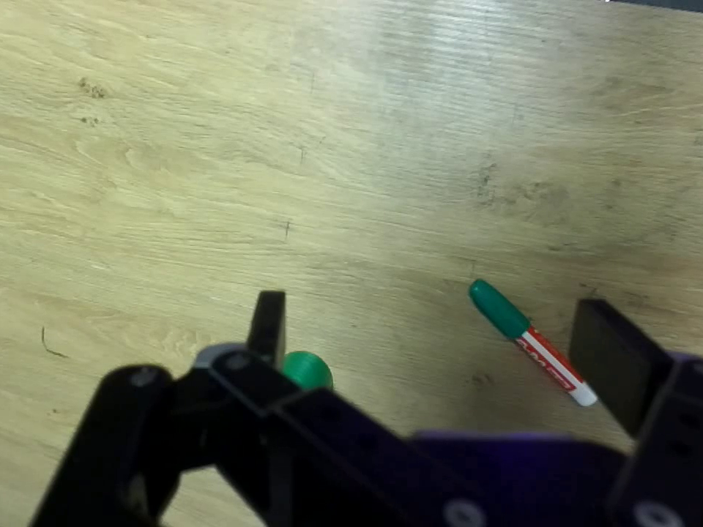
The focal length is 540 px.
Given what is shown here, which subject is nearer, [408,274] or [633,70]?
[633,70]

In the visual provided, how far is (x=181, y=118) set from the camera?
0.43 meters

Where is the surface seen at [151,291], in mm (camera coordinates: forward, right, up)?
(483, -184, -26)

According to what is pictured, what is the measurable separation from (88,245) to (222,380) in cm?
43.4

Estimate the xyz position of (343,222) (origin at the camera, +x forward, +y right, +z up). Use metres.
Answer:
(0.433, -0.007, 0.033)

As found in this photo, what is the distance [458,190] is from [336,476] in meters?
0.35

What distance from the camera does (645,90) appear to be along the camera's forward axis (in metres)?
0.37

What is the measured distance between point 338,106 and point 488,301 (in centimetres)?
18.7

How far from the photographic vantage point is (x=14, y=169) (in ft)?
1.55

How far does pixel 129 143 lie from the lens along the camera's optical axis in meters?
0.45

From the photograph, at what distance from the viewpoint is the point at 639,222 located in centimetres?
39.4

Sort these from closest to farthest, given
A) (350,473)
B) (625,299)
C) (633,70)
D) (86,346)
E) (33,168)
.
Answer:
(350,473)
(633,70)
(625,299)
(33,168)
(86,346)

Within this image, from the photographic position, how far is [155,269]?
476mm

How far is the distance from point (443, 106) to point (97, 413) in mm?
350

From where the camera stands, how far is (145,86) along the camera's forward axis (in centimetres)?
42.9

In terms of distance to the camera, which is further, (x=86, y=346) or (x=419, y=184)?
(x=86, y=346)

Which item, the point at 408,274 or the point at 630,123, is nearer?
the point at 630,123

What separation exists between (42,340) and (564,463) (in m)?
0.56

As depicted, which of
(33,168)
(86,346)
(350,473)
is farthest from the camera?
(86,346)

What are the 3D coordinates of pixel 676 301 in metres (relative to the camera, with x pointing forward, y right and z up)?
(0.406, 0.235, -0.028)

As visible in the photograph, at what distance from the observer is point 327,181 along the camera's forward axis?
1.396 ft

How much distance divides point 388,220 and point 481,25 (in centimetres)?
15.1

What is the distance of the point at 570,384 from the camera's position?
427 mm
